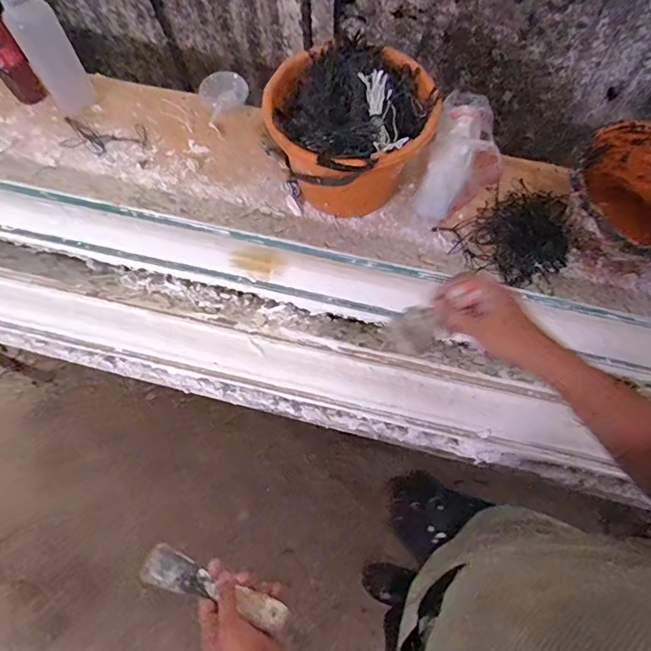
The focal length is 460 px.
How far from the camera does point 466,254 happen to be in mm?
833

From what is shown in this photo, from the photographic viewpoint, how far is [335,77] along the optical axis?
72.2 cm

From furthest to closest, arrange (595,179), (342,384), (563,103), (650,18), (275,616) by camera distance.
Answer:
1. (563,103)
2. (650,18)
3. (595,179)
4. (342,384)
5. (275,616)

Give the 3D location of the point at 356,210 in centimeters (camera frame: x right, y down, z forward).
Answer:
(5.9, -22.1, 86.6)

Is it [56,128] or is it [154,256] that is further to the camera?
[56,128]

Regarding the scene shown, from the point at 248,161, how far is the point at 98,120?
33.7 cm

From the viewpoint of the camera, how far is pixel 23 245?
826mm

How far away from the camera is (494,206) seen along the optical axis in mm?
855

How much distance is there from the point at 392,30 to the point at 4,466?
1.755 meters

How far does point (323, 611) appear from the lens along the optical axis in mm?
1367

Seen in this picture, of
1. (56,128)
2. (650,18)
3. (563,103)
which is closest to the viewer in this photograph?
(56,128)

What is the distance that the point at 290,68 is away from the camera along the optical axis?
27.66 inches

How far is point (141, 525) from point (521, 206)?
1479 millimetres

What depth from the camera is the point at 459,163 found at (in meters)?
0.688

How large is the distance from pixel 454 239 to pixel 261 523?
1.144m

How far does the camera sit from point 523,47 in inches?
47.02

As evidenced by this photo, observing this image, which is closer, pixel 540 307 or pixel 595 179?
pixel 540 307

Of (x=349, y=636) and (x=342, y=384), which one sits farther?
(x=349, y=636)

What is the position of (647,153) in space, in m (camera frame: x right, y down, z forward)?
(0.552, -0.296, 0.767)

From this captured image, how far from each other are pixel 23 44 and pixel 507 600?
111.7cm

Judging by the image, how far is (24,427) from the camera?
60.99 inches

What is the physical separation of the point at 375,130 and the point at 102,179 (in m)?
0.561

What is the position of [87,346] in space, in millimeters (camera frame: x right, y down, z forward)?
(-377, 32, 729)
